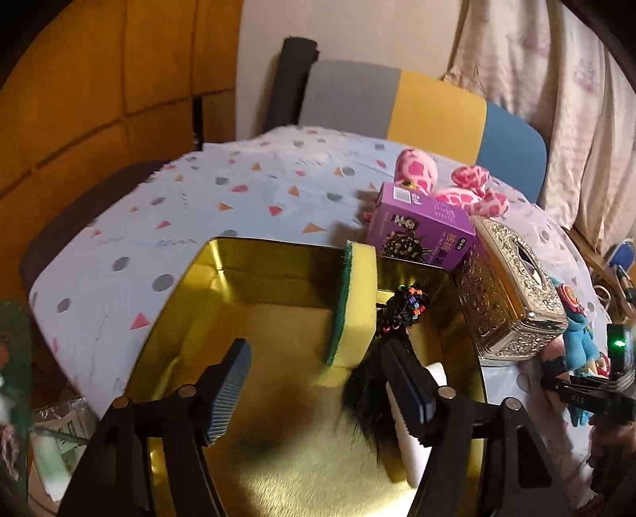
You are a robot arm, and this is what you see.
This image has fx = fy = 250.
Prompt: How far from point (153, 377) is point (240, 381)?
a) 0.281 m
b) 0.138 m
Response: b) 0.138 m

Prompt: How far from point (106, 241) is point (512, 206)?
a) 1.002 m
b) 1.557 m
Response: a) 1.002 m

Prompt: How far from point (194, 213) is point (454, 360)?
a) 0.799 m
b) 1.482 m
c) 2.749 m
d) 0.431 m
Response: d) 0.431 m

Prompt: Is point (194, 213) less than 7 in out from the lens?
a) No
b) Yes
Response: a) No

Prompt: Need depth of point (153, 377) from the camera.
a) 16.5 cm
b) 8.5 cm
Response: a) 16.5 cm

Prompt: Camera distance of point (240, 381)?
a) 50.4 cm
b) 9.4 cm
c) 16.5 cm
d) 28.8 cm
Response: b) 9.4 cm

